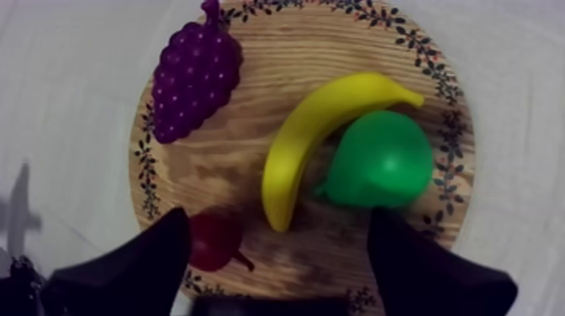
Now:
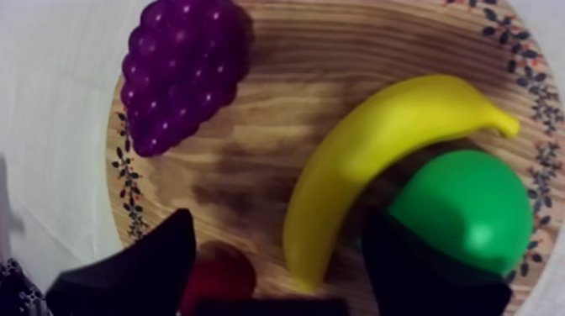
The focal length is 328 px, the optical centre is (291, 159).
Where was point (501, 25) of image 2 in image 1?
[409, 36]
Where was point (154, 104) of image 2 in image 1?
[175, 98]
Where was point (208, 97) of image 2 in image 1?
[212, 95]
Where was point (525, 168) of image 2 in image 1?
[436, 130]
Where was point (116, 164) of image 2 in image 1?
[138, 153]
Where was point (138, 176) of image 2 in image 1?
[155, 160]
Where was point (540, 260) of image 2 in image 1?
[462, 200]
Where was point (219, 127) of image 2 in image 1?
[218, 121]
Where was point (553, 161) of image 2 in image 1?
[458, 124]
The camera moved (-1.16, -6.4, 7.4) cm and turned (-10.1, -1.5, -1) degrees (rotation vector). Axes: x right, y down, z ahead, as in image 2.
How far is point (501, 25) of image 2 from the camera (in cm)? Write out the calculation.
Same point in image 1: (409, 36)
Lens distortion: too large to triangulate
Estimated depth ≈ 13.9 cm
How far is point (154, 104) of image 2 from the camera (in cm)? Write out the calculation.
Same point in image 1: (175, 98)
Lens distortion: too large to triangulate
Estimated depth ≈ 16.5 cm
